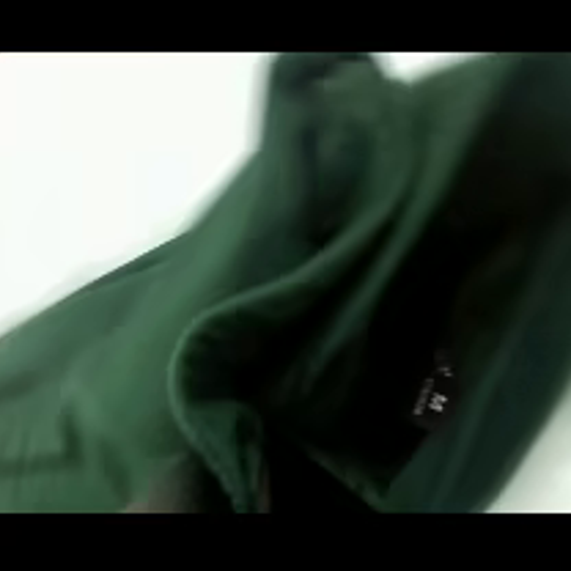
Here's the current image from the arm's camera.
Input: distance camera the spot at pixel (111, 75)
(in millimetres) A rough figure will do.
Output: The depth of the spot at pixel (111, 75) is 310mm.
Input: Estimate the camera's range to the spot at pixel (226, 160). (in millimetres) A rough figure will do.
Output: The estimated depth of the spot at pixel (226, 160) from the camera is 262mm.
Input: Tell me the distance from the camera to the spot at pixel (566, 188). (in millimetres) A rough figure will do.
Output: The picture puts the spot at pixel (566, 188) at a depth of 177mm.
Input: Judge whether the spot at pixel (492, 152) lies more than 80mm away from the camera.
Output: Yes
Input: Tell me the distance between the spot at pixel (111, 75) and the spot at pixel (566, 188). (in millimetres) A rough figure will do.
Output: The estimated distance from the spot at pixel (566, 188) to the spot at pixel (111, 75) is 223mm.
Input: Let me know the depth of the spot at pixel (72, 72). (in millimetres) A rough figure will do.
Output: As far as I can tell, the spot at pixel (72, 72) is 332mm from the camera.
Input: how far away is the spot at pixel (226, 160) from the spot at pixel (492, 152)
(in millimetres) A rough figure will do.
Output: The vector from the spot at pixel (492, 152) to the spot at pixel (226, 160) has a length of 116mm.
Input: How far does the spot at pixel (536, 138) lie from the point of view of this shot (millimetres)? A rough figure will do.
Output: The spot at pixel (536, 138) sits 179mm from the camera.
